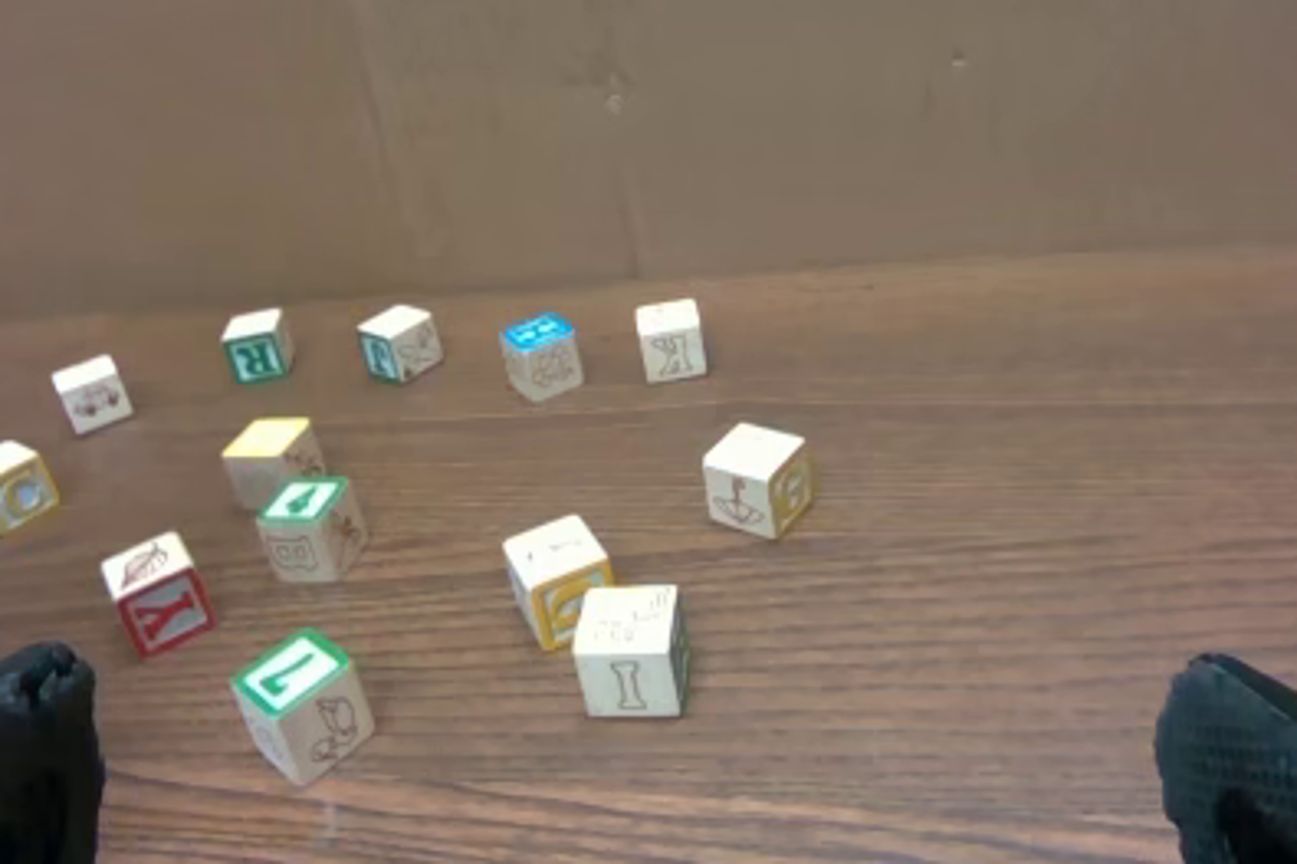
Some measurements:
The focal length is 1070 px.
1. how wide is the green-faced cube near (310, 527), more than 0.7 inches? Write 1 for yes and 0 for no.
1
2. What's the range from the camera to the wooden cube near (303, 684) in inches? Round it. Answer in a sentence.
It's roughly 13 inches from the lens.
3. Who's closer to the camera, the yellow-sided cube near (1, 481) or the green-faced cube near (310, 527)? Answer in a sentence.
The green-faced cube is in front.
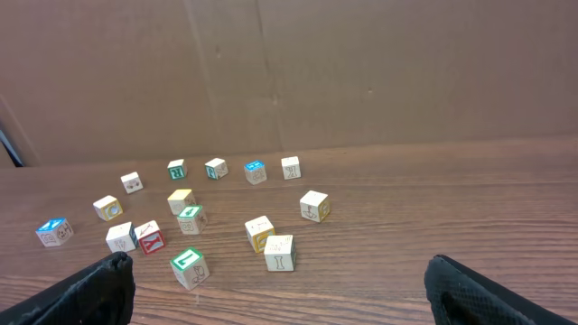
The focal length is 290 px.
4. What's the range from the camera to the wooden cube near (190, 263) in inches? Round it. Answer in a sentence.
It's roughly 13 inches from the lens.
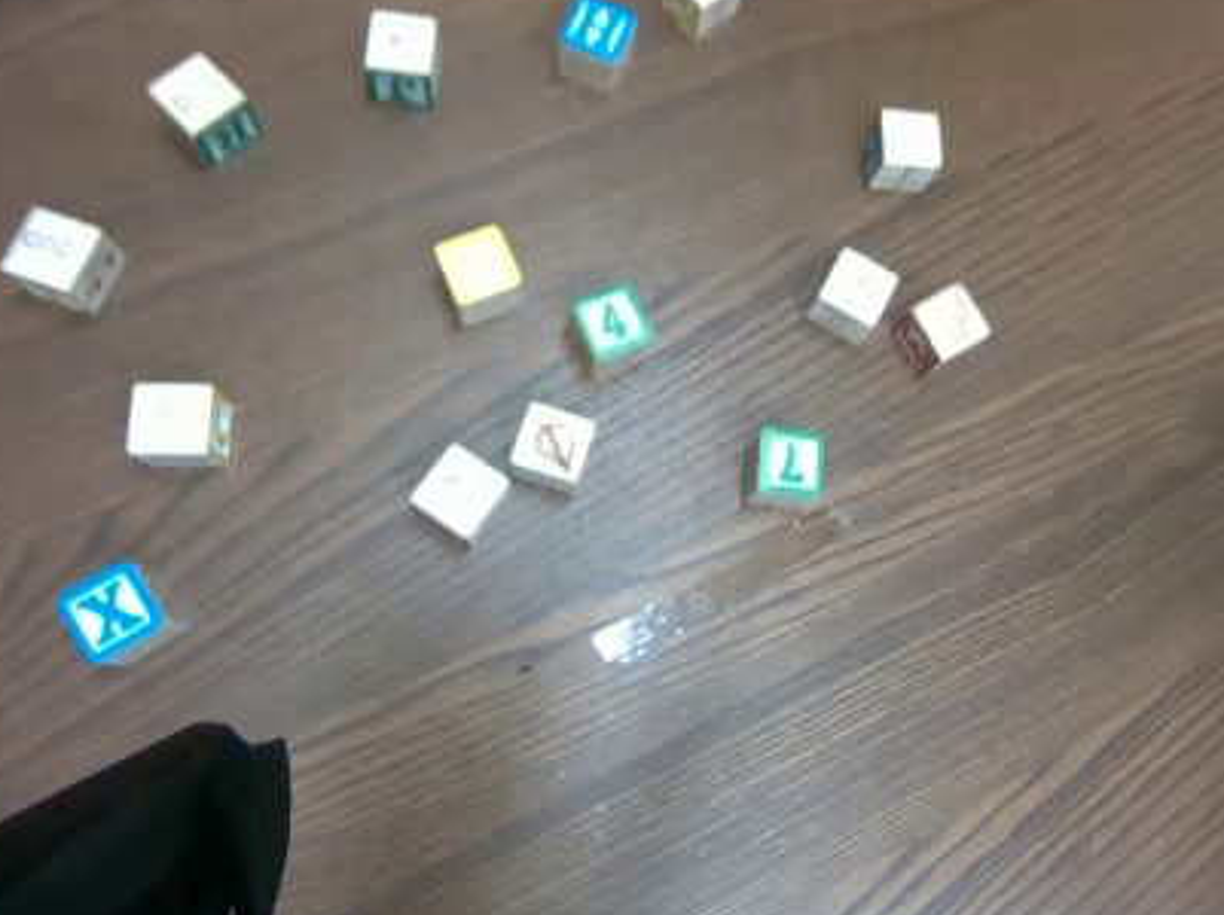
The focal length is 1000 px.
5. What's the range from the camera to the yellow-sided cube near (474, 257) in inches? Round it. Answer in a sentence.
It's roughly 17 inches from the lens.
